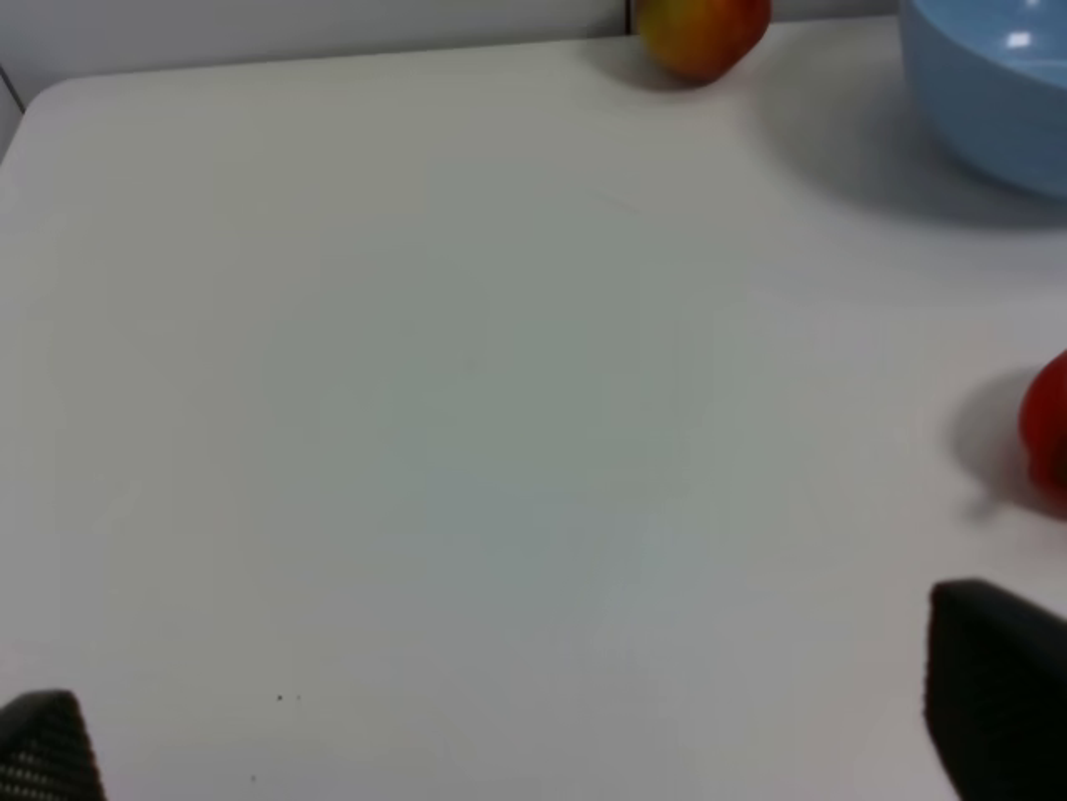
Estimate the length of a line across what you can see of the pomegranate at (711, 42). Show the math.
Physical size: about 6.3 cm
Edges: (642, 42), (757, 42)
Apparent size = 757 - 642 = 115 px
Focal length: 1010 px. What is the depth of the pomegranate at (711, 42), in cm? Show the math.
Distance from the camera = focal length * physical size / apparent size = 1010 * 6.3 / 115 = 55.3 cm
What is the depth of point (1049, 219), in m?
0.496
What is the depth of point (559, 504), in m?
0.403
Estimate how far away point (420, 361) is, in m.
0.459
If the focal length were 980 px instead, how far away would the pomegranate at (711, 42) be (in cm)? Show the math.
Distance from the camera = focal length * physical size / apparent size = 980 * 6.3 / 115 = 53.7 cm
